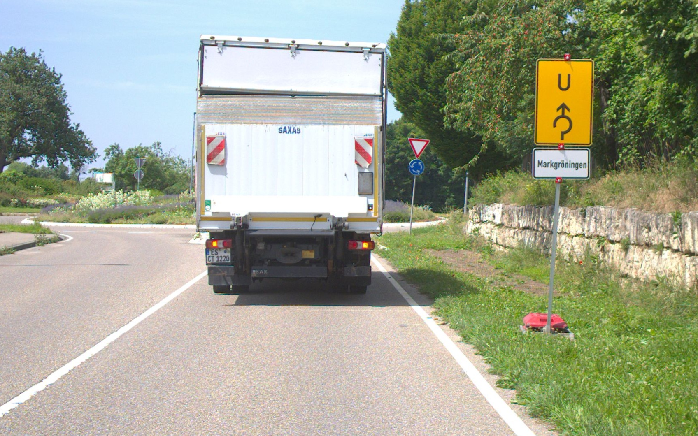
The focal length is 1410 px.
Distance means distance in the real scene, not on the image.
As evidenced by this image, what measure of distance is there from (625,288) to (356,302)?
418 cm

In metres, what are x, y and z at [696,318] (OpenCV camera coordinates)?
(4.26, 1.22, 17.28)

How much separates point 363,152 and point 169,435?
9.97 meters

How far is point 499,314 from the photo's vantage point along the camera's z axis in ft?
56.5

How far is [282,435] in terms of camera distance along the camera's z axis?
30.1 ft

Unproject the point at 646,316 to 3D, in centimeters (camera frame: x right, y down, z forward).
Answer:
(364, 120, 1726)

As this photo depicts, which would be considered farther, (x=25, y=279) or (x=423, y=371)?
(x=25, y=279)

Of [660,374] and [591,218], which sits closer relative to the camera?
[660,374]

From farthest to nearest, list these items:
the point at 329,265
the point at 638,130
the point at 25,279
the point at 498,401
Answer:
the point at 638,130 > the point at 25,279 > the point at 329,265 > the point at 498,401

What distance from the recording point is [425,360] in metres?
13.3

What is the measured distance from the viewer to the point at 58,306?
18819 millimetres

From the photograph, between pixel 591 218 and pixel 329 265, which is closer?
pixel 329 265

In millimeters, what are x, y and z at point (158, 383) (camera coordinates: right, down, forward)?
(-1573, 1363, 11656)

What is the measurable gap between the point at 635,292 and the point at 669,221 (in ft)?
5.67

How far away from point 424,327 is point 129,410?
22.4 feet

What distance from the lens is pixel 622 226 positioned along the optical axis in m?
22.9

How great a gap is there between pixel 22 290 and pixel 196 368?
9708mm

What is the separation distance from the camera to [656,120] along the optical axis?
26.5m

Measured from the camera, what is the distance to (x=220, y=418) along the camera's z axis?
9832mm

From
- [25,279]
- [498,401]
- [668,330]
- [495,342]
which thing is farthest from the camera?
[25,279]

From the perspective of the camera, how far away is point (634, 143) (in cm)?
2669

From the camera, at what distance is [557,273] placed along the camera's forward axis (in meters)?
26.4

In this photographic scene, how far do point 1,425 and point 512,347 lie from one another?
5780 mm
